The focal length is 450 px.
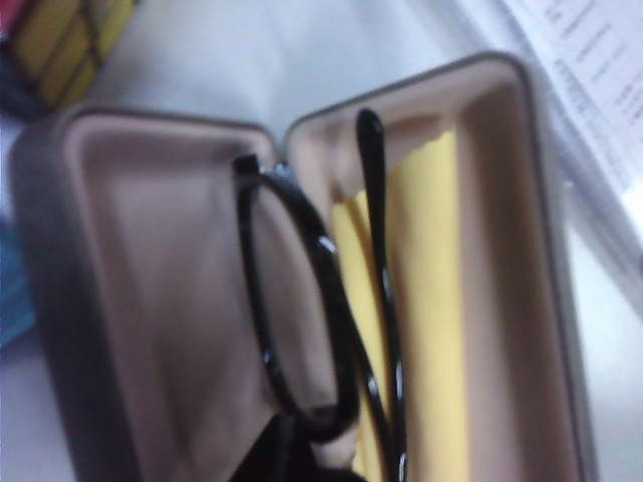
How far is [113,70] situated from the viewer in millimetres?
116

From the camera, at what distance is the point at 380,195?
11.0 centimetres

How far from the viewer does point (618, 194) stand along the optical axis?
0.175 meters

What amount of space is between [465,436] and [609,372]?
102mm

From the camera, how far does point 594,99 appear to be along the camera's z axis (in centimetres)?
16.7

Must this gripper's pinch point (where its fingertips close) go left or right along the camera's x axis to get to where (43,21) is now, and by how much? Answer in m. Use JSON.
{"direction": "left", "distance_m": 0.035}

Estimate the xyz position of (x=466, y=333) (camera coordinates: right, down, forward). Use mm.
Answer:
(34, 23, 113)

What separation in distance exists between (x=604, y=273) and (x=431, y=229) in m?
0.113

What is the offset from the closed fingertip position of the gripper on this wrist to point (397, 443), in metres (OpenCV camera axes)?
(0.027, 0.015, 0.026)

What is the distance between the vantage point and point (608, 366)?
185 mm

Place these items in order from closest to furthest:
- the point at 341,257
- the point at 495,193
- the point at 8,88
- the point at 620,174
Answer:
the point at 8,88 → the point at 495,193 → the point at 341,257 → the point at 620,174

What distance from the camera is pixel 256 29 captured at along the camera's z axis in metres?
0.129

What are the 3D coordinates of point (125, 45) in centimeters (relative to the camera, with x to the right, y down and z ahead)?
(-5.2, -5.0, 11.7)

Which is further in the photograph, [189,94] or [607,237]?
[607,237]

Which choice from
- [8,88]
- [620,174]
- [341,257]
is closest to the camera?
[8,88]

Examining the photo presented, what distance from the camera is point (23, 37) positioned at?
6.7 centimetres

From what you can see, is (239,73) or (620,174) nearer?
(239,73)

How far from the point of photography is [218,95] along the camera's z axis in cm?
12.5

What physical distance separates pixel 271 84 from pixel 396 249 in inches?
2.36

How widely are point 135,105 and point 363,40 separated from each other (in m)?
0.070

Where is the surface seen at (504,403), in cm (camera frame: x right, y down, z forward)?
(4.4, 4.0, 11.4)

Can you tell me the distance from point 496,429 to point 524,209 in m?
0.057

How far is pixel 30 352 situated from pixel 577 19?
7.82 inches

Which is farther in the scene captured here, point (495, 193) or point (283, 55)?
point (283, 55)

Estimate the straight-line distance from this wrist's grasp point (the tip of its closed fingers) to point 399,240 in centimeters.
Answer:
5.0

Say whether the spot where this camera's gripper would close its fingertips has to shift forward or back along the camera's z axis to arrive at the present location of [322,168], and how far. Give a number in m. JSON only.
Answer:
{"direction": "forward", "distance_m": 0.026}

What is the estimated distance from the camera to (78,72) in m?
0.101
